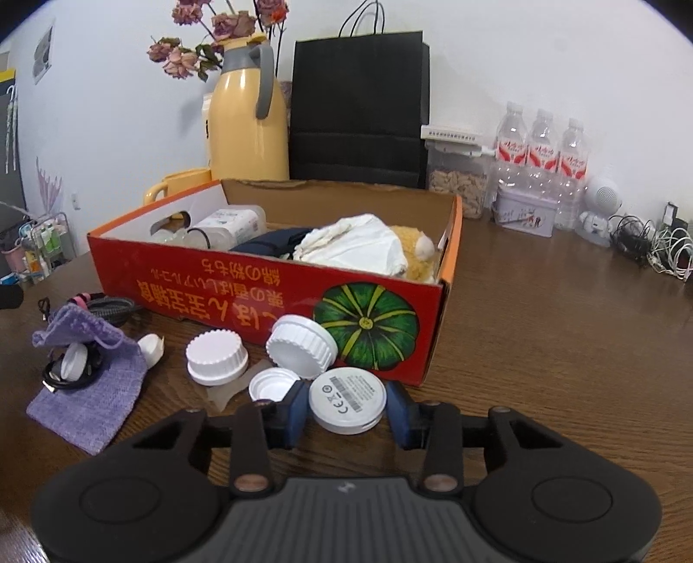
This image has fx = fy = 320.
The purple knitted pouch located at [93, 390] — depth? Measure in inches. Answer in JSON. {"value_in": 6.5}
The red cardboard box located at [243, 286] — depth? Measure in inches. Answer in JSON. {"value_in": 7.4}
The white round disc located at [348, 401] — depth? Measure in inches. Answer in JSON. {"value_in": 5.7}
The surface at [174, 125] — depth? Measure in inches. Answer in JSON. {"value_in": 29.2}
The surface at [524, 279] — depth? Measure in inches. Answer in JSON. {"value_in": 12.6}
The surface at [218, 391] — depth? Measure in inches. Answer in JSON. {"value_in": 7.0}
